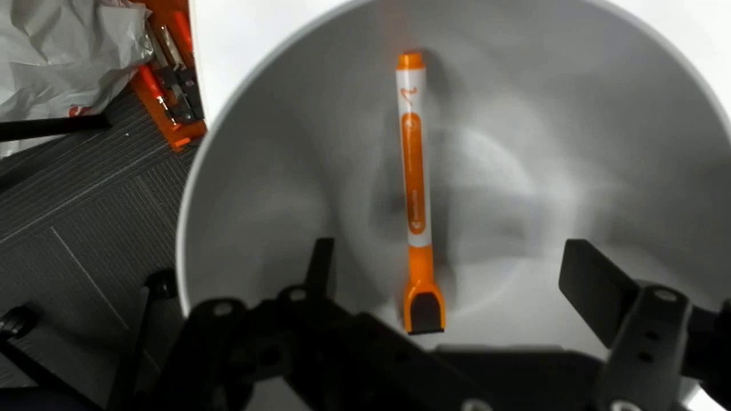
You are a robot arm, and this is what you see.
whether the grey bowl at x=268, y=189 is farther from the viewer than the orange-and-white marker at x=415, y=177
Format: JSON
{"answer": false}
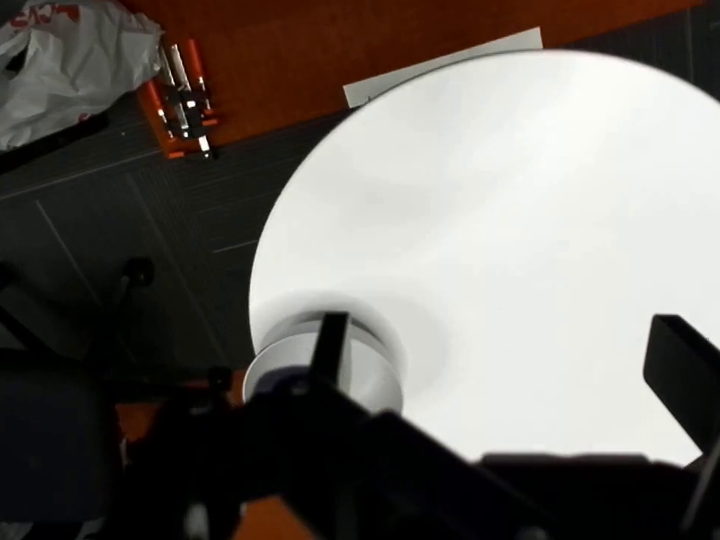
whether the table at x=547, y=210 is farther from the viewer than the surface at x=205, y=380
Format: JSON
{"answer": false}
